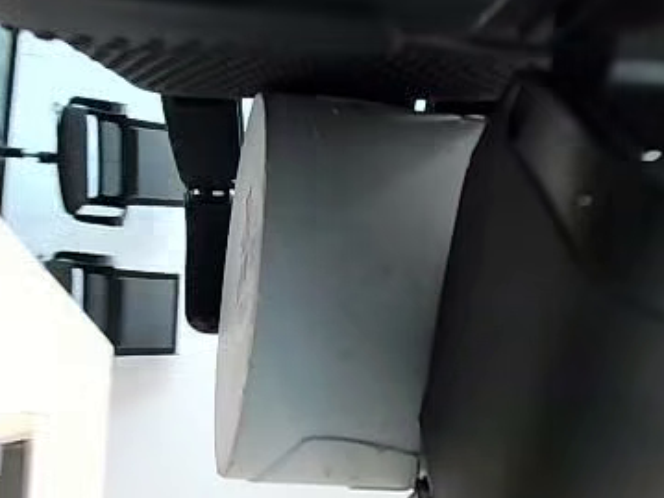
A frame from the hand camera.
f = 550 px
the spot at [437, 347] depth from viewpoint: 71 millimetres.
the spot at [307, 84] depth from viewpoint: 84 millimetres.
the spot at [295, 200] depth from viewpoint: 73 millimetres.
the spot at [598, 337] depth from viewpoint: 44 millimetres.
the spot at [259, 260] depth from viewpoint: 71 millimetres.
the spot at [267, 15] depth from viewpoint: 50 millimetres.
